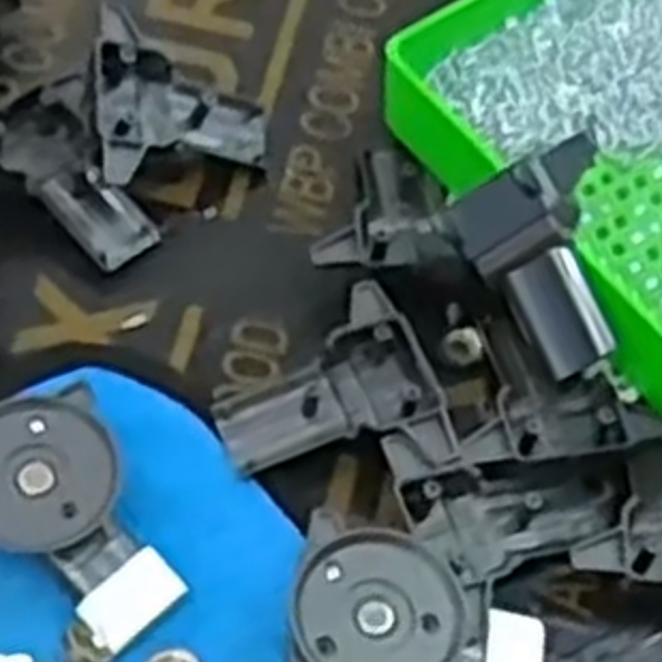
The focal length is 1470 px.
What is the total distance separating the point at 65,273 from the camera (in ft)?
1.435

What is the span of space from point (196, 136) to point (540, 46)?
0.359 feet

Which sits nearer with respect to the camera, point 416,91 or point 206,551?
point 206,551

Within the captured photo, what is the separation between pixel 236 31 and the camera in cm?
48.9

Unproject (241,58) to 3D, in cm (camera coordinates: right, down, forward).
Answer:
(-2.9, -8.7, 48.4)

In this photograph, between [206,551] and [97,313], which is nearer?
[206,551]

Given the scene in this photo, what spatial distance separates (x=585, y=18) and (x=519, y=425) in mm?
137

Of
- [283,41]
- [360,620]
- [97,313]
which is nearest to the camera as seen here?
[360,620]

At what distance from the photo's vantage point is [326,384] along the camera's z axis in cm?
40.9

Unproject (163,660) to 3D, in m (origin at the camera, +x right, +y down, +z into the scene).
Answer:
(-0.042, 0.083, 0.364)

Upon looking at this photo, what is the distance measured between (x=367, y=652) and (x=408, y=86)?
0.170 meters

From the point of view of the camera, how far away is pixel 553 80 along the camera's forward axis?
0.461 meters

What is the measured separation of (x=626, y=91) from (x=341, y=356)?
0.128m

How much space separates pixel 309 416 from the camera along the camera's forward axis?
0.405 metres

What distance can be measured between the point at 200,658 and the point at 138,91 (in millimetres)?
174

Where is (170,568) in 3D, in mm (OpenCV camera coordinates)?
(-41, 61, 374)

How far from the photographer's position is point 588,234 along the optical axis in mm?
443

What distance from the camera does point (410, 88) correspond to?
435 millimetres

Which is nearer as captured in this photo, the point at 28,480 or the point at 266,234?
the point at 28,480

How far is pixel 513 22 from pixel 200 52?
9.9 cm

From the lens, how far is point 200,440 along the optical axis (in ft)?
1.319

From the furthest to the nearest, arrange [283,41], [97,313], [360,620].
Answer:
1. [283,41]
2. [97,313]
3. [360,620]

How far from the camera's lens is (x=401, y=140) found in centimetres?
45.7
